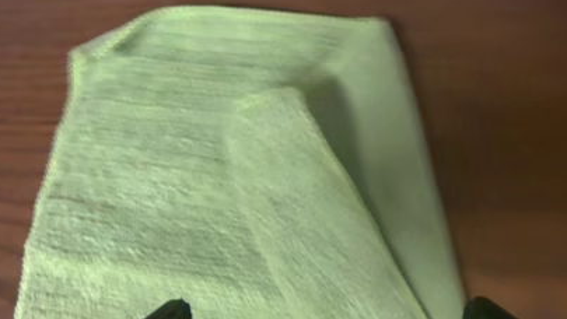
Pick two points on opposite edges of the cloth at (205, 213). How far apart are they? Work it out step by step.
Physical span ≈ 18.9 cm
Edges: (36, 212), (442, 215)
Span in the image = √((442 - 36)² + (215 - 212)²) = 406 px
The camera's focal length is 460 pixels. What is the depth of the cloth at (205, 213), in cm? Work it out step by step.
Distance = focal length × physical span / span in the image = 460 × 18.9 / 406 = 21.4 cm
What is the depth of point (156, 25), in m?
0.226
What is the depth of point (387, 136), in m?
0.196
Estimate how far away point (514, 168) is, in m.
0.185
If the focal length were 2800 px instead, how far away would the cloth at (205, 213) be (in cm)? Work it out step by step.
Distance = focal length × physical span / span in the image = 2800 × 18.9 / 406 = 130.3 cm
